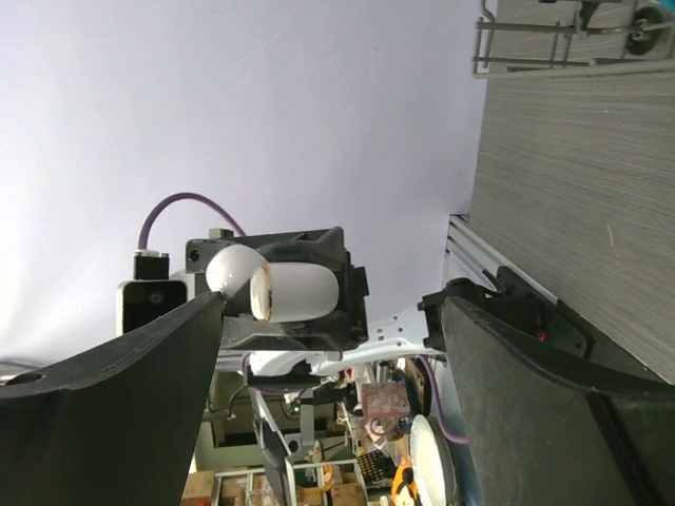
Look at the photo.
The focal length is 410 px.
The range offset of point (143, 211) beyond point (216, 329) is 57.9 centimeters.
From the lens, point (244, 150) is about 70.3 centimeters away.
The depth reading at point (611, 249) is 41.0 centimeters.
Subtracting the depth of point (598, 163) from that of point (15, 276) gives 31.4 centimeters.
